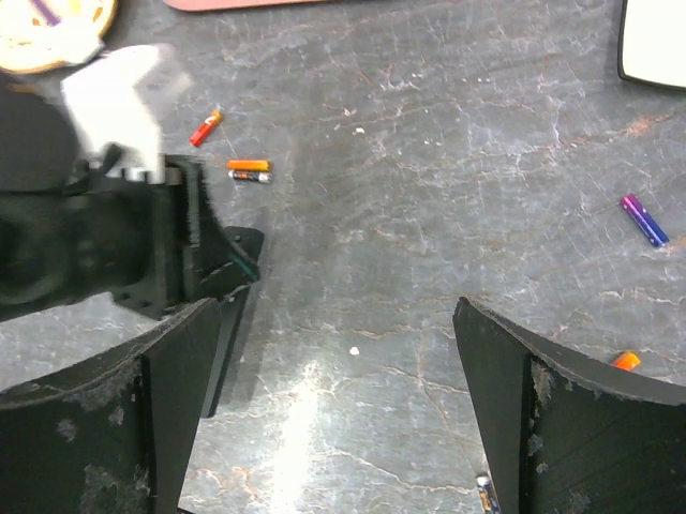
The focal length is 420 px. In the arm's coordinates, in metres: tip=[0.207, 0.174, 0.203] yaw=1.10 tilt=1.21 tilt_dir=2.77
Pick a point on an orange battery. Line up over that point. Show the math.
Orange battery: pixel (627, 358)
Going straight down, the gripper lands at: (400, 355)
Error right in the image ≈ 0.156 m
Error up in the image ≈ -0.009 m
Image right, in the arm's axes = (cos(yaw), sin(yaw)) = (cos(1.10), sin(1.10)) = (0.454, 0.891)
Image up, in the arm's axes = (-sin(yaw), cos(yaw)) = (-0.891, 0.454)
Move = error right × image right + error up × image up = 0.156 × (0.454, 0.891) + (-0.009) × (-0.891, 0.454) = (0.079, 0.135) m
Target = tip + move = (0.207, 0.174) + (0.079, 0.135) = (0.286, 0.309) m
Distance to move = √(0.079² + 0.135²) = 0.156 m
Lined up before the move (within 0.02 m)? 0.156 ≥ 0.02, so no
